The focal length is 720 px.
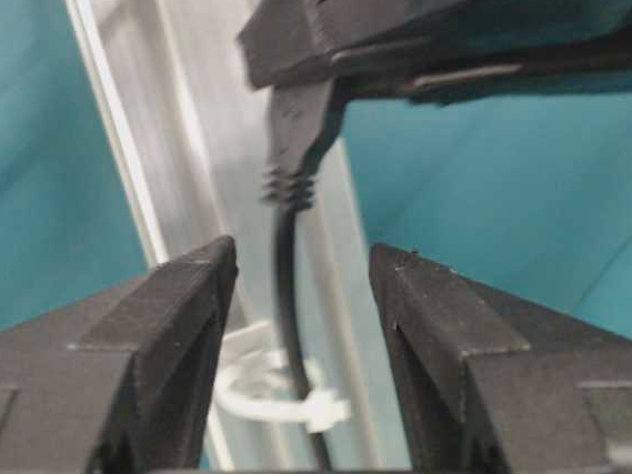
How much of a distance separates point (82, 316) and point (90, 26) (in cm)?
9.5

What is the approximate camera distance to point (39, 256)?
20.6 cm

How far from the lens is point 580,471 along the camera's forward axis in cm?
7.9

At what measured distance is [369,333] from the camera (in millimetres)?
230

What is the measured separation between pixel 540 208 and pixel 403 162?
0.063 metres

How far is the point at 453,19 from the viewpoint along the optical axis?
0.099 m

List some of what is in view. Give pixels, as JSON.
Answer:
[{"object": "cable", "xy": [284, 292]}]

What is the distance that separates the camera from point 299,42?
12.7cm

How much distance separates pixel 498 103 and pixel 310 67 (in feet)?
0.485

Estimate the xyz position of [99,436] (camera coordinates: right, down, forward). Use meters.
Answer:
(-0.023, 0.021, 0.077)

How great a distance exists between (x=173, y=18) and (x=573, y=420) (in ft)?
0.469

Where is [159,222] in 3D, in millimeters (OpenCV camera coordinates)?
(-41, -4, 191)

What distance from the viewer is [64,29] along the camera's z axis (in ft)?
0.646

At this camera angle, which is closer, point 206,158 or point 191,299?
point 191,299

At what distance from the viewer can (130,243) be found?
216 mm

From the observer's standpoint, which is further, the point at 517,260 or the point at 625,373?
the point at 517,260

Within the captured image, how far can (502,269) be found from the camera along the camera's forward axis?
0.275 meters

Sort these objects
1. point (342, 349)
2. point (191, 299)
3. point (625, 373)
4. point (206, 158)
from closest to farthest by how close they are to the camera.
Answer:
point (625, 373), point (191, 299), point (206, 158), point (342, 349)
